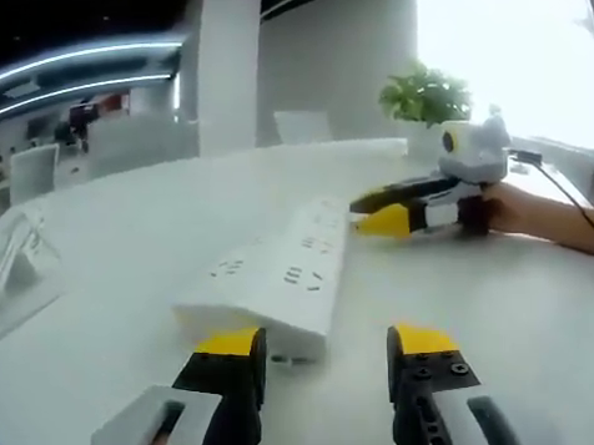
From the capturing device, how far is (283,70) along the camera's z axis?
2.918m

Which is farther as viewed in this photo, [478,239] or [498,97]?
[498,97]

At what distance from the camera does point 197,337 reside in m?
0.133

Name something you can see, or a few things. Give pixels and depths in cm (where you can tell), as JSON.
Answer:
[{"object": "white desk", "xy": [534, 318], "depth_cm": 13.0}, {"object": "black cord", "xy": [582, 211]}, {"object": "potted plant", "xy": [424, 94], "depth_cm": 70.5}, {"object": "white power strip", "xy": [278, 274], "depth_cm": 14.9}]

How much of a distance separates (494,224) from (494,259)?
0.062m

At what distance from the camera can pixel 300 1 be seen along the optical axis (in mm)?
2406

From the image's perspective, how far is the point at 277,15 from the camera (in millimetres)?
2715

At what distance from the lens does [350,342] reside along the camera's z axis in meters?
0.146

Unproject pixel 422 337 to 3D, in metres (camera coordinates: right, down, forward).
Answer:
(0.049, 0.047, 0.090)

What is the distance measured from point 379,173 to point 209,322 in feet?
1.602

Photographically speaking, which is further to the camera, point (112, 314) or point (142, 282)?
point (142, 282)

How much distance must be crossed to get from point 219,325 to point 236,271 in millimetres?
36

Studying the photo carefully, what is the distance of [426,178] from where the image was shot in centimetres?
27.6

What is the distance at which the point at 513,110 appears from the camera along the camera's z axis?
1.348 m

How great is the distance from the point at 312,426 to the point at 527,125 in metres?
2.219

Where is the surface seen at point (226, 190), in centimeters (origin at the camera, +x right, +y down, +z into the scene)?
(-12.0, -5.4, 43.6)

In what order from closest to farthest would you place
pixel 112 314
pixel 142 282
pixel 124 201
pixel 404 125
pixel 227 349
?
pixel 227 349
pixel 112 314
pixel 142 282
pixel 124 201
pixel 404 125

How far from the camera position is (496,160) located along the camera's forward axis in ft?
0.700
